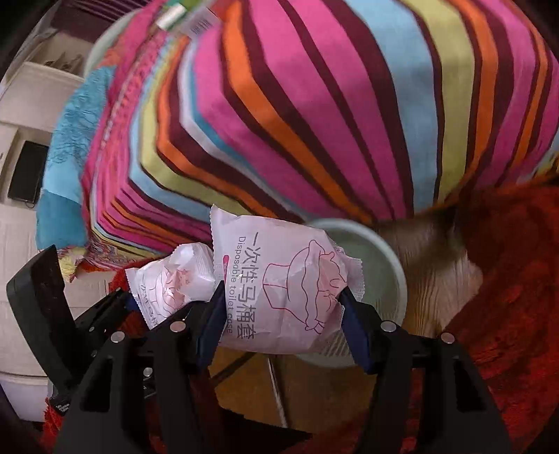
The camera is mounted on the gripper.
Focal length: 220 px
Prompt: Give me the direct distance from the spot at column 383, row 192 to the spot at column 303, row 343. Use cm.
Response: Around 18.9 cm, point to point.

Prompt: Would the spot at column 135, row 216 be more than 50 cm from the camera in this shot?
Response: Nope

Prompt: Not the pixel distance, the real one: how far is the spot at column 135, row 216 from the spot at column 171, row 77? Use cm.
Response: My estimate is 20.3 cm.

Prompt: Depth check: which is nearer the camera, the spot at column 194, row 102 or the spot at column 383, row 192?
Response: The spot at column 194, row 102, I think.

Prompt: Tell me how far into the scene the spot at column 303, row 343 sits, measured from the camera. Use cm.
Response: The depth is 10.7 cm.

Prompt: What's the depth to the spot at column 270, row 246? Use cm.
Response: Looks like 11.4 cm.

Prompt: Determine whether the spot at column 171, row 77 is located at a distance greater than 8 cm from the camera.
Response: Yep

